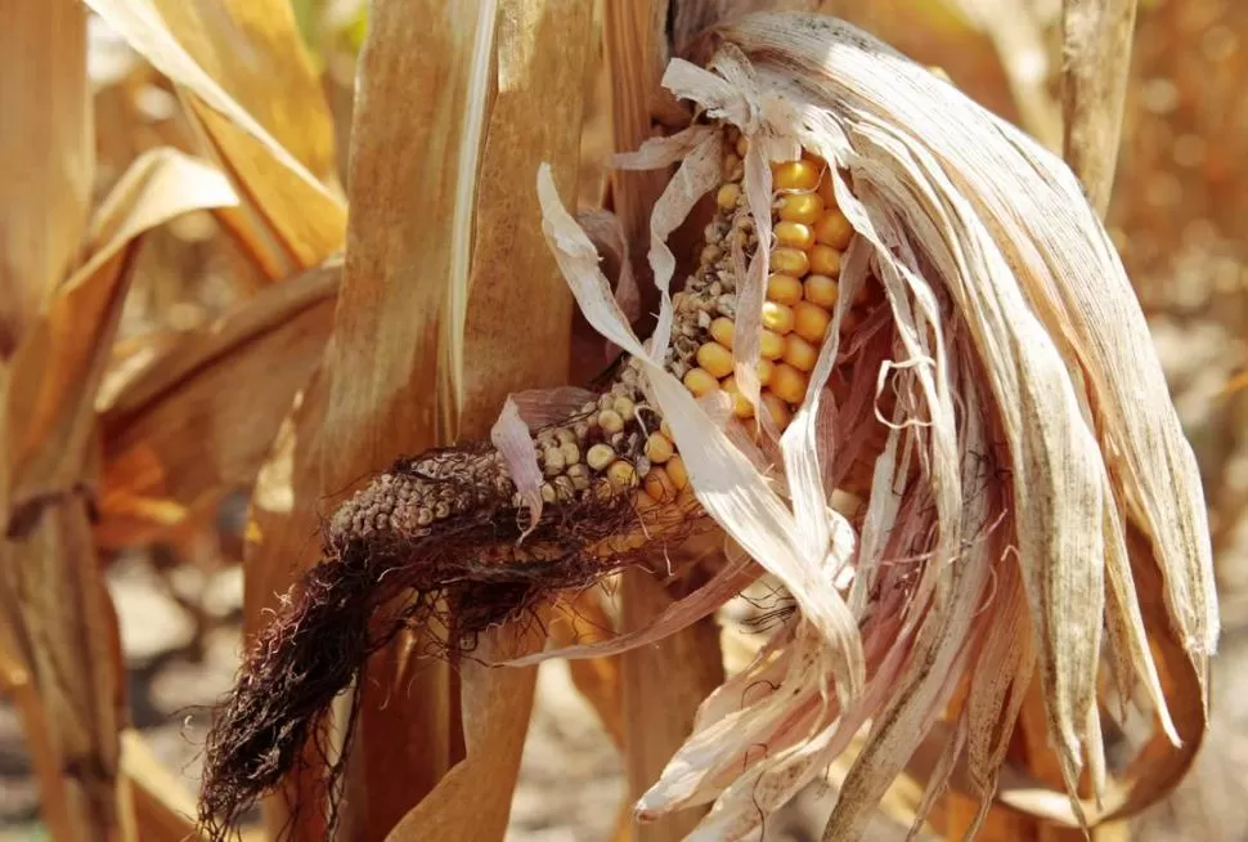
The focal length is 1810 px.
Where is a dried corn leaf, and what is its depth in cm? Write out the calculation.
Pixel: (93, 322)
Opposite edges: (16, 505), (175, 152)
Size in the image = √((175 − 16)² + (505 − 152)²) = 387 px
Physical size ≈ 11.9 cm
Distance = focal length × physical size ÷ size in the image = 1810 × 11.9 ÷ 387 = 55.7 cm
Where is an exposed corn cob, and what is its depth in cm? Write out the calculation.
Pixel: (694, 358)
Opposite edges: (339, 536), (852, 231)
Size in the image = √((852 − 339)² + (536 − 231)²) = 597 px
Physical size ≈ 14.1 cm
Distance = focal length × physical size ÷ size in the image = 1810 × 14.1 ÷ 597 = 42.7 cm
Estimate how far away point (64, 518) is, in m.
0.552
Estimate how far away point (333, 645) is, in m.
0.449
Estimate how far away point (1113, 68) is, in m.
0.502
